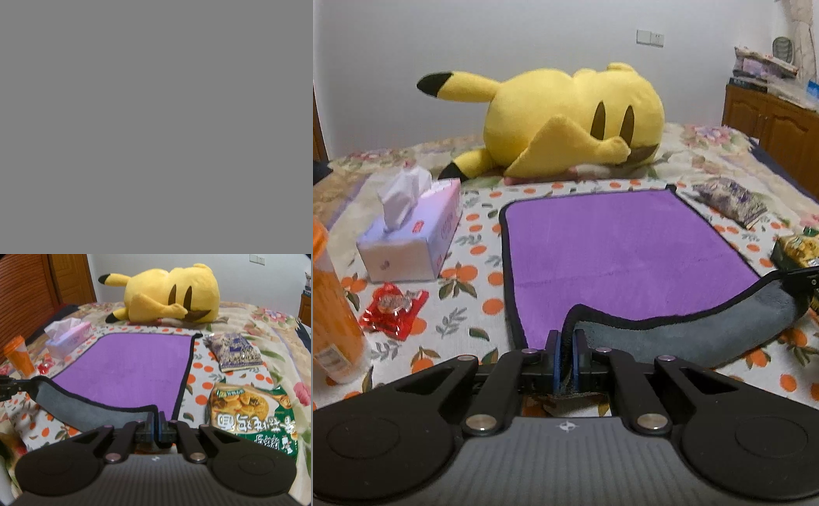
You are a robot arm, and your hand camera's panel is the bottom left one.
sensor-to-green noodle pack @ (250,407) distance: 15.3 centimeters
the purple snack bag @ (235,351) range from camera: 26.7 centimeters
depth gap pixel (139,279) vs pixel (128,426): 35.4 centimeters
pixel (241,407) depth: 15.4 centimeters
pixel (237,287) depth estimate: 103.2 centimeters
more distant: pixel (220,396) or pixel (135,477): pixel (220,396)
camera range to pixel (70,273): 108.8 centimeters
